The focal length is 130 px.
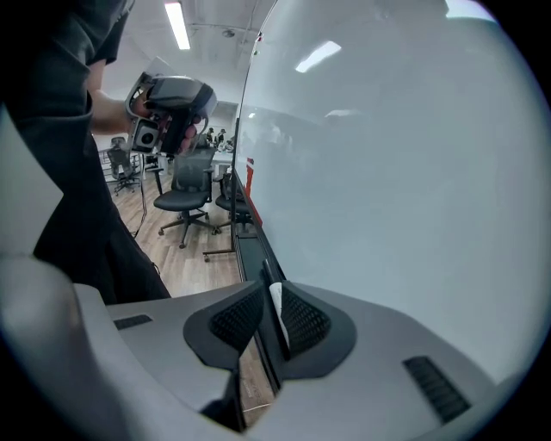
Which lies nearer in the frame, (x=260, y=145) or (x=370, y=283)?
(x=370, y=283)

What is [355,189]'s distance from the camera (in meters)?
0.08

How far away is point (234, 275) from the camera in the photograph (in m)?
1.03

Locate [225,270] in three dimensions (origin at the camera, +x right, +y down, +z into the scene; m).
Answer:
(-0.450, 0.449, 1.060)

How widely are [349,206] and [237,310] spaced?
0.339 feet

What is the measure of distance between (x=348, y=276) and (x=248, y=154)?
0.42 meters

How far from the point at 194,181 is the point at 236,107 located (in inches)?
113.56

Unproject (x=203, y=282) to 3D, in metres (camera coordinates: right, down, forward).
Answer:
(-0.601, 0.516, 0.922)

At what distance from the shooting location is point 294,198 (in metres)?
0.15

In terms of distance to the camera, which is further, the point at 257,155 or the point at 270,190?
the point at 257,155

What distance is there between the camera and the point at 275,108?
194mm

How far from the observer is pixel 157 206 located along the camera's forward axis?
96.7cm

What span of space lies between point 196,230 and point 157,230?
52.5cm

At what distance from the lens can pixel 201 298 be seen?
6.5cm

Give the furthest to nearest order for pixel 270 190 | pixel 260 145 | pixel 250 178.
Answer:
pixel 250 178
pixel 260 145
pixel 270 190

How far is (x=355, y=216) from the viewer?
0.08 metres

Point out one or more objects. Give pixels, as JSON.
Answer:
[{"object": "ledge", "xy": [249, 255]}, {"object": "marker", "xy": [275, 302]}]

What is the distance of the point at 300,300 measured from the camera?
7.9cm
